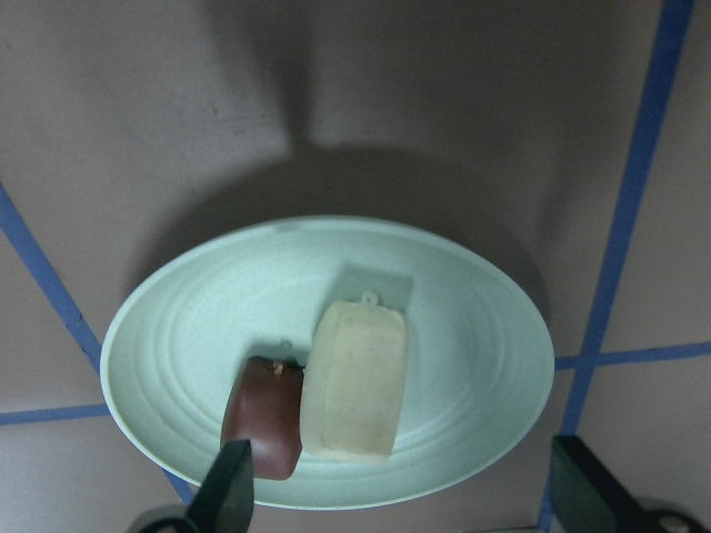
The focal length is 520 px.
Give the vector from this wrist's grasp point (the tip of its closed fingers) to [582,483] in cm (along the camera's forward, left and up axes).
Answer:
(-3.6, -4.2, 0.5)

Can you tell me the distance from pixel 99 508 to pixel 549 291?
0.314 meters

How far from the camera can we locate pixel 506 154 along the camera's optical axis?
189 millimetres

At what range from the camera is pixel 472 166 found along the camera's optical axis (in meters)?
0.191

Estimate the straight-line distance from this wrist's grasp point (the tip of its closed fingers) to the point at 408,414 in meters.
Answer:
0.120

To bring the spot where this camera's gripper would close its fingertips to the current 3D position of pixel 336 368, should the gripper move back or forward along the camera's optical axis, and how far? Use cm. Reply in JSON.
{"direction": "forward", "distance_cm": 3.9}

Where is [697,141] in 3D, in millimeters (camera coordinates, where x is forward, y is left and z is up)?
(188, -124, 47)

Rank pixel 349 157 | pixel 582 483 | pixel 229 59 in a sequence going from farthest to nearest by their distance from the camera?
1. pixel 349 157
2. pixel 229 59
3. pixel 582 483

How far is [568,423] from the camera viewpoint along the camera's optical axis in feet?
0.976

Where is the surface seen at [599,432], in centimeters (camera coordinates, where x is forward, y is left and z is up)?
(30.5, -14.3, -9.7)

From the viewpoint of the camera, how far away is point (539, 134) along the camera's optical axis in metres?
0.184

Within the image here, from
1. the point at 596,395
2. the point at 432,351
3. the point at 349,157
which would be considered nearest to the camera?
the point at 349,157

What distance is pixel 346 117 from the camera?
0.177 metres

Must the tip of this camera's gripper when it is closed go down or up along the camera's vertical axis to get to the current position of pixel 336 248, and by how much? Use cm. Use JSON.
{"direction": "up", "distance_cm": 6.6}

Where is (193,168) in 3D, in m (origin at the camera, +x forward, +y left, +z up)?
(0.187, 0.060, 0.036)

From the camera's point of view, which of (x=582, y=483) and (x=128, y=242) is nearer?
(x=582, y=483)

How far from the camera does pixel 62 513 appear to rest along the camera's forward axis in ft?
1.119

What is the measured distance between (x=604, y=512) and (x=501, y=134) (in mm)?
124

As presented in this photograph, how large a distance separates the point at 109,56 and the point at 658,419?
32.6 cm

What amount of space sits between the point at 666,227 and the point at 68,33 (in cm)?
22.9

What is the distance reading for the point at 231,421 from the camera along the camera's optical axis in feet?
0.746

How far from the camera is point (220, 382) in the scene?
25.6 centimetres

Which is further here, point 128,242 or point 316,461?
point 316,461

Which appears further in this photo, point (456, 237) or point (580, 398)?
point (580, 398)

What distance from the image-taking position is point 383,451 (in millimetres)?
196

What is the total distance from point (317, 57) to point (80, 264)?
130 millimetres

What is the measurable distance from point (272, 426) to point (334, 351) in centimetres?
5.2
